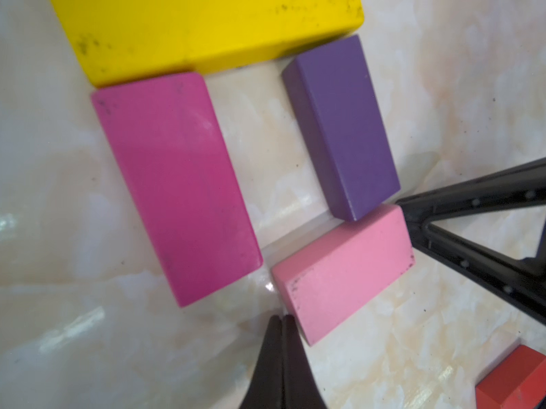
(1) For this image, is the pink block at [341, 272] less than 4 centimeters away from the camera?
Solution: No.
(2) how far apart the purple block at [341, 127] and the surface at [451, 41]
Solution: Best guess: 9.7 centimeters.
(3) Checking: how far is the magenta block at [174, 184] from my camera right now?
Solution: Depth: 6.6 centimeters.
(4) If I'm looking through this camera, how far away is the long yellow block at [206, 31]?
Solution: Around 6.3 centimeters.
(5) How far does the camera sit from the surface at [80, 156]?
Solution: Maybe 7.0 centimeters.
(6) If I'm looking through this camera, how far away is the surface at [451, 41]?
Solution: Roughly 11.7 centimeters.
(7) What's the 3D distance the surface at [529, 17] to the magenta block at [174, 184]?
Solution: About 23.4 centimeters.
